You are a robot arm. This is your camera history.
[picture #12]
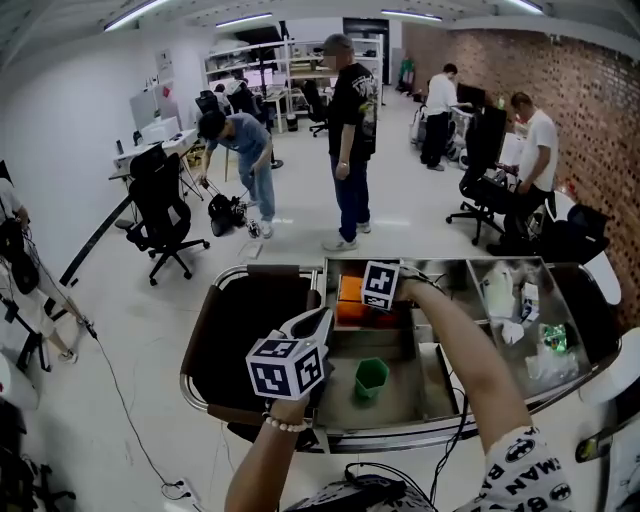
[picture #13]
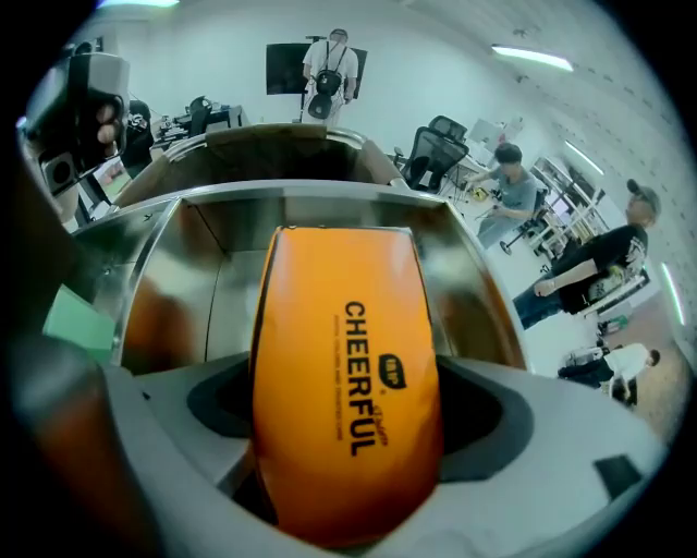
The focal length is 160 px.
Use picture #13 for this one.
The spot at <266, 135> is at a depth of 26.1 centimeters.
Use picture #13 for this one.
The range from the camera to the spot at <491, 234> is 148.4 centimeters.
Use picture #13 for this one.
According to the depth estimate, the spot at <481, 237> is 157.9 centimeters from the camera.
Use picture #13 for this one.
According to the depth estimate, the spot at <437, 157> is 117.6 centimeters from the camera.
